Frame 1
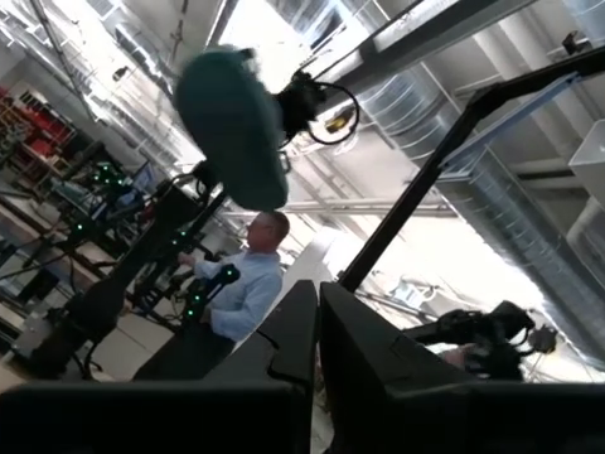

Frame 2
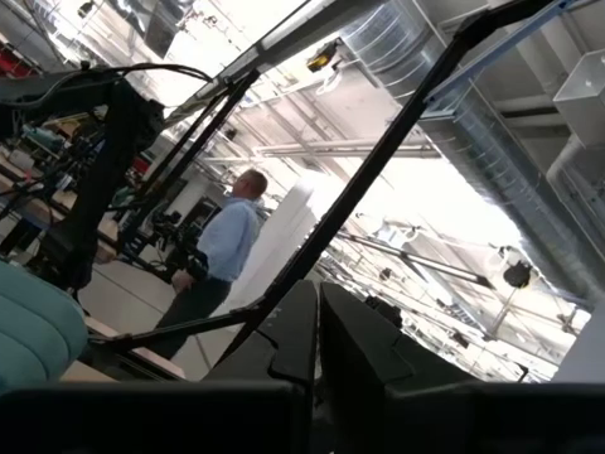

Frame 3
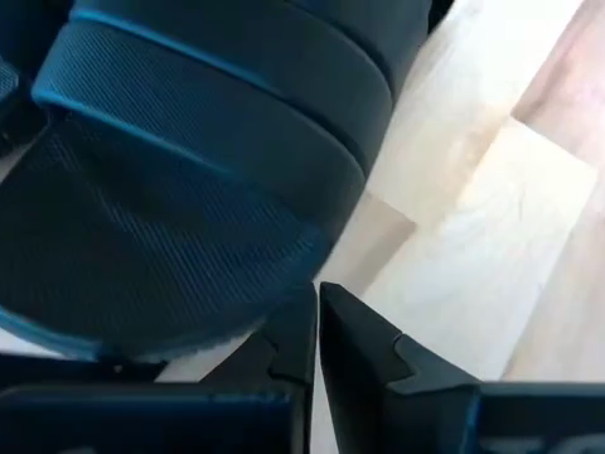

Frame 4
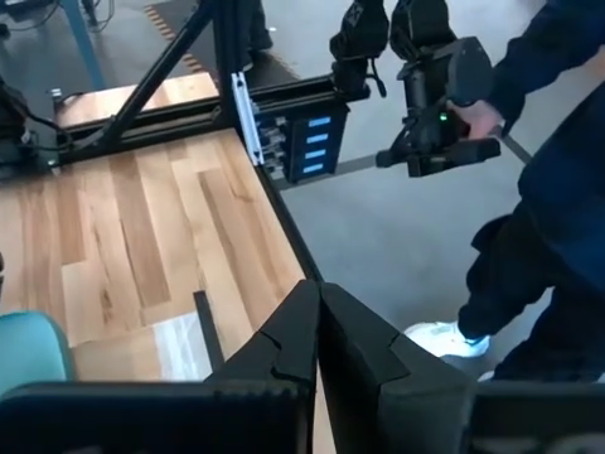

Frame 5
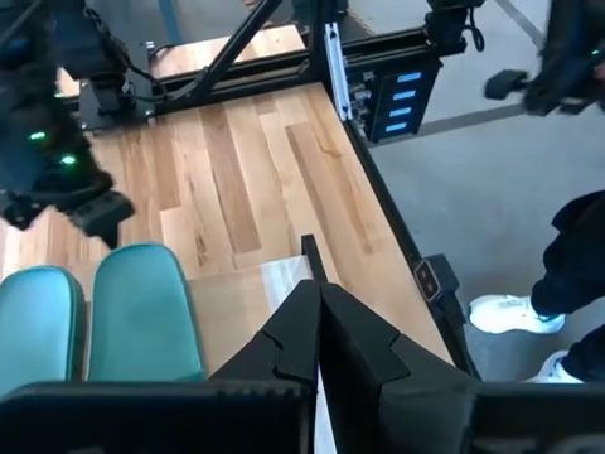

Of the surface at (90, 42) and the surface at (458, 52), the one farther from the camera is the surface at (458, 52).
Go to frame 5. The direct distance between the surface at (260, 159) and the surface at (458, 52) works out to 1.4 feet.
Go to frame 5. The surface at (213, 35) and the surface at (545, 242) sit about 6.0 feet from each other.
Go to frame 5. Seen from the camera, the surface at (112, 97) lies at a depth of 2.2 feet.
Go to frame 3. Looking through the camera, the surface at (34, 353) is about 0.4 feet away.
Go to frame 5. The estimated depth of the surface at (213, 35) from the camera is 7.0 feet.
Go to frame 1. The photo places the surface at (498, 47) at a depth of 7.3 feet.
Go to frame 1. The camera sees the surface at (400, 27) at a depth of 5.9 feet.
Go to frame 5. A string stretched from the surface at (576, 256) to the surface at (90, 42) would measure 3.5 feet.
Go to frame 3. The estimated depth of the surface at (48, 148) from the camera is 0.4 feet.
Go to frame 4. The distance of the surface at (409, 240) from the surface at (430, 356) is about 5.4 feet.
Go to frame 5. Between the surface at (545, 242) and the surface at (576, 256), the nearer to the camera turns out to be the surface at (576, 256).
